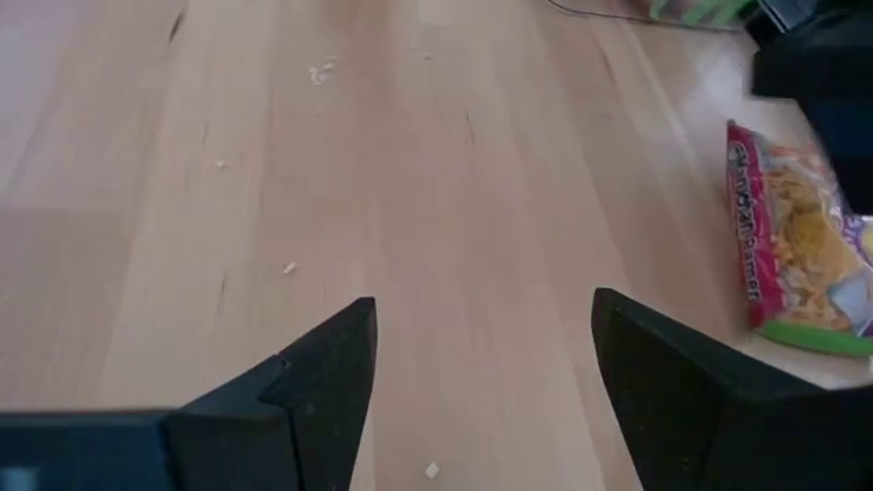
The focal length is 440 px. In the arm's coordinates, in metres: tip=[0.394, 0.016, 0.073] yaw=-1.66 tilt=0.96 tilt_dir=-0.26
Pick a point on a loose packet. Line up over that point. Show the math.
Loose packet: pixel (798, 253)
Where the gripper would land: (414, 402)
Error right in the image ≈ 0.199 m
Error up in the image ≈ 0.080 m
Image right, in the arm's axes = (cos(yaw), sin(yaw)) = (cos(-1.66), sin(-1.66)) = (-0.089, -0.996)
Image up, in the arm's axes = (-sin(yaw), cos(yaw)) = (0.996, -0.089)
Move = error right × image right + error up × image up = 0.199 × (-0.089, -0.996) + 0.080 × (0.996, -0.089) = (0.062, -0.205) m
Target = tip + move = (0.394, 0.016) + (0.062, -0.205) = (0.456, -0.189) m
Length of the move = √(0.062² + (-0.205)²) = 0.214 m
Lined up already (within 0.02 m)? 0.214 ≥ 0.02, so no
